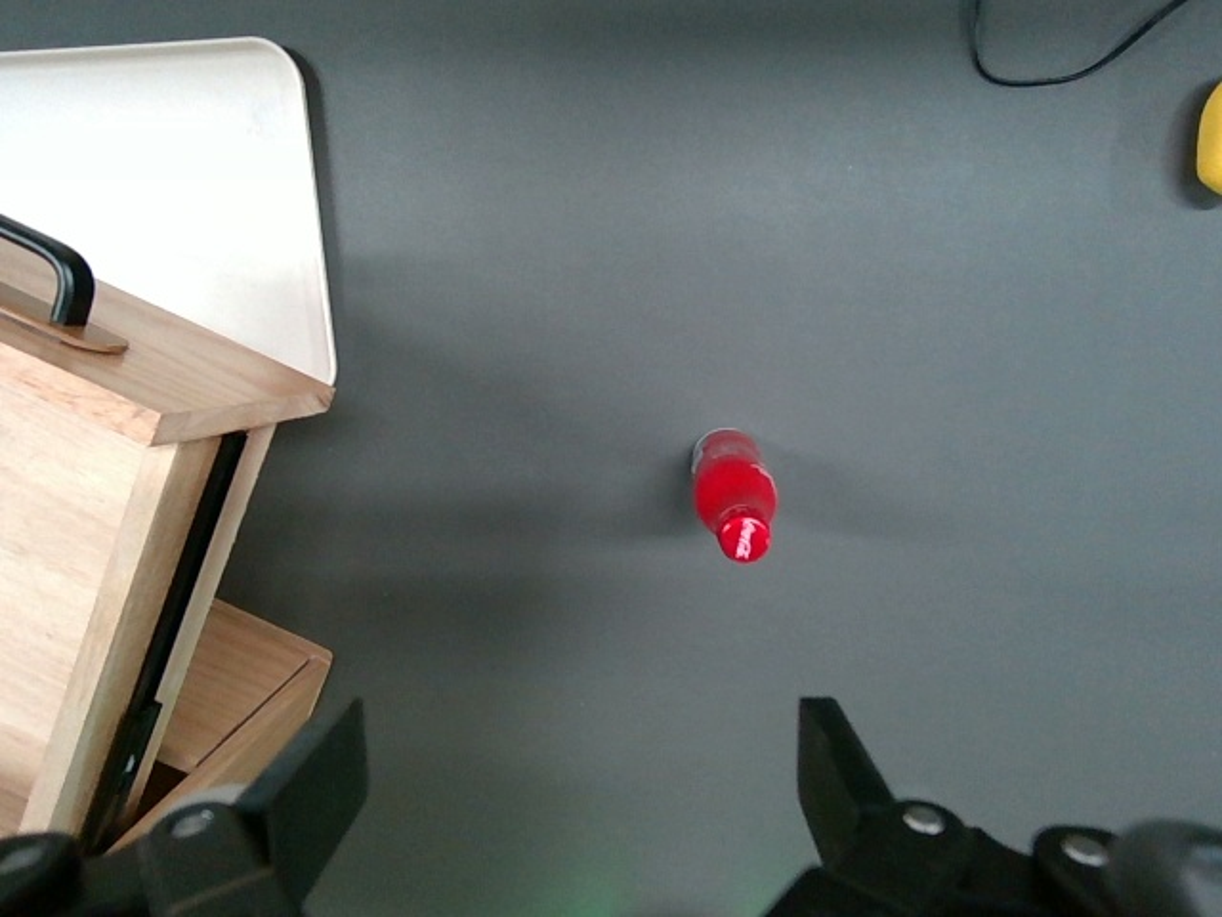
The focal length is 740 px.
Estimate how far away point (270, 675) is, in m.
0.580
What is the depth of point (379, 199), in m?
0.551
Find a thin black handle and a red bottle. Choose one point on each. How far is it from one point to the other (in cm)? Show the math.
Thin black handle: at (73, 297), depth ≈ 31.2 cm
Red bottle: at (736, 488), depth ≈ 44.0 cm
Gap across the image ≈ 31.5 cm
Depth gap = 44.0 − 31.2 = 12.8 cm
Distance = √(gap across the image² + depth gap²) = √(31.5² + 12.8²) = 34.0 cm
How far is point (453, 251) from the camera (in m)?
0.555
